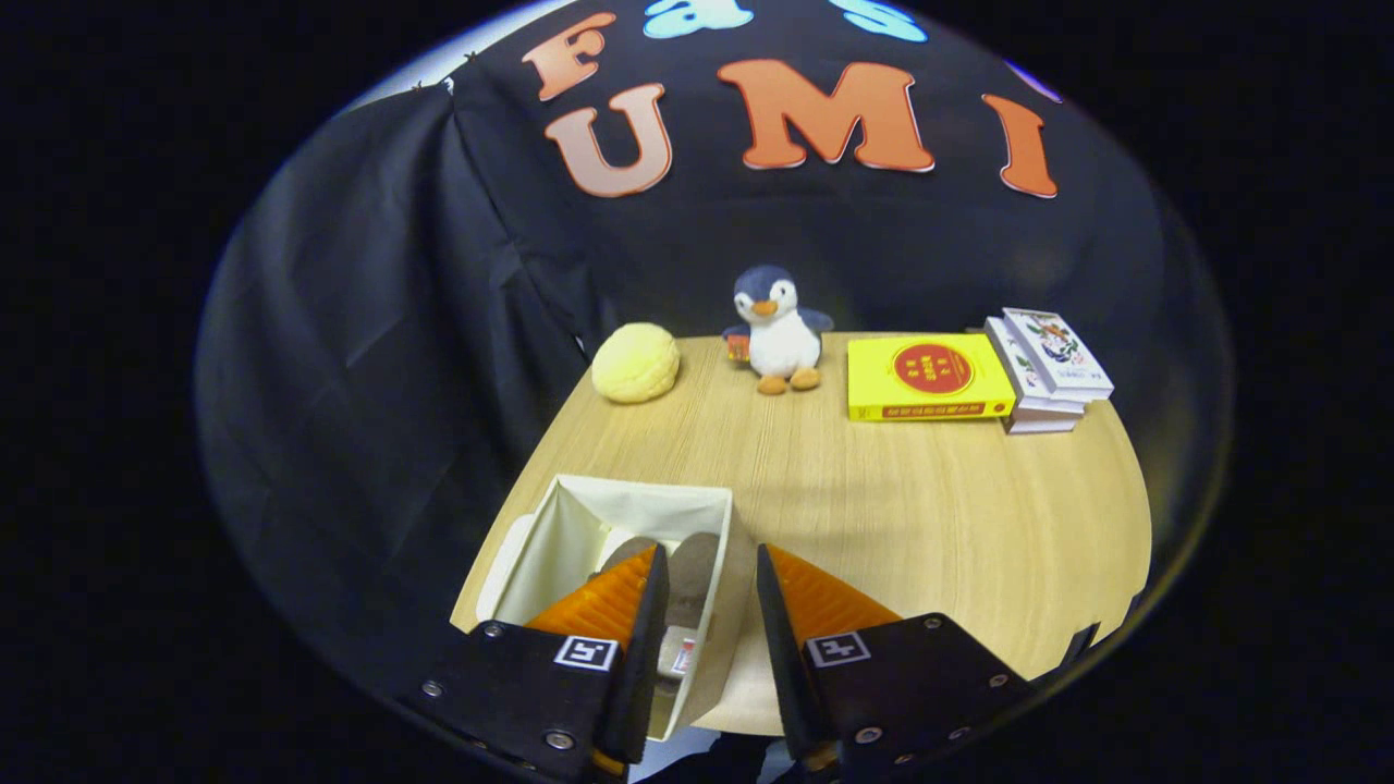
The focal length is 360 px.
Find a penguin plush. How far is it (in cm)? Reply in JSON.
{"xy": [777, 332], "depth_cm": 54.9}
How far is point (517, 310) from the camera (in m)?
0.855
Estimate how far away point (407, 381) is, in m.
0.604
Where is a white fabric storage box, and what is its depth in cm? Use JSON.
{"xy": [643, 491], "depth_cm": 31.0}
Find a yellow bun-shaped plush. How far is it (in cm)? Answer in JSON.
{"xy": [635, 360], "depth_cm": 59.0}
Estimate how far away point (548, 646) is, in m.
0.064
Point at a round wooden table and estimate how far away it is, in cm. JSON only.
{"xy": [905, 523], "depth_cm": 37.1}
